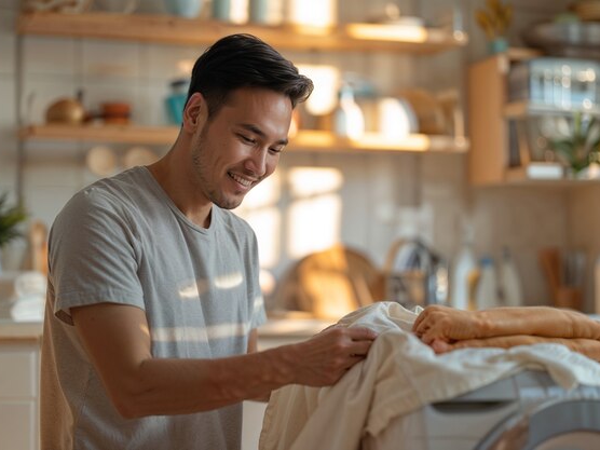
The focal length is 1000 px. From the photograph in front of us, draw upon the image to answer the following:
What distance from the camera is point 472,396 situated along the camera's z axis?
1.21 metres

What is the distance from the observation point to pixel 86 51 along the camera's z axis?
149 inches

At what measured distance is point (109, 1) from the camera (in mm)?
3767

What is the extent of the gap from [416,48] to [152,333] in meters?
2.63

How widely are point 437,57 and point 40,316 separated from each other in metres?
1.94

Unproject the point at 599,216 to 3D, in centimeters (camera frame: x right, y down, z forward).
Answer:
(123, -4, 414)

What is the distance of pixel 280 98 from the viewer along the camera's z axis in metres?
1.67

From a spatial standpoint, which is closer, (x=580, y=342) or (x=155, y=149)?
(x=580, y=342)

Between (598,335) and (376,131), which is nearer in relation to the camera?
(598,335)

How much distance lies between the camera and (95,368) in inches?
60.0

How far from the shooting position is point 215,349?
1755 millimetres

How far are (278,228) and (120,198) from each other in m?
2.33

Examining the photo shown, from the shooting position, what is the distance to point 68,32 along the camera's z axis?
3.70 m

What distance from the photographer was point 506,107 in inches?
155

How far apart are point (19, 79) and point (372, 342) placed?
2716 millimetres

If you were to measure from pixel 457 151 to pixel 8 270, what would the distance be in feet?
5.89

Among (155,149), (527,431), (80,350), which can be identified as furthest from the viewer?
(155,149)

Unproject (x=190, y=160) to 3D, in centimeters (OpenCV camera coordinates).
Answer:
(-19, -11, 173)

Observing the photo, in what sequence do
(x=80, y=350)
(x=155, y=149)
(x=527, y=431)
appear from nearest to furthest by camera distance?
(x=527, y=431) < (x=80, y=350) < (x=155, y=149)

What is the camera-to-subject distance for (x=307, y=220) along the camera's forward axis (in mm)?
3979

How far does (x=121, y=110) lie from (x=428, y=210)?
1.33 metres

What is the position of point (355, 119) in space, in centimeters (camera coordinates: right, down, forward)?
(21, -40, 379)

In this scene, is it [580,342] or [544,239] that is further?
[544,239]
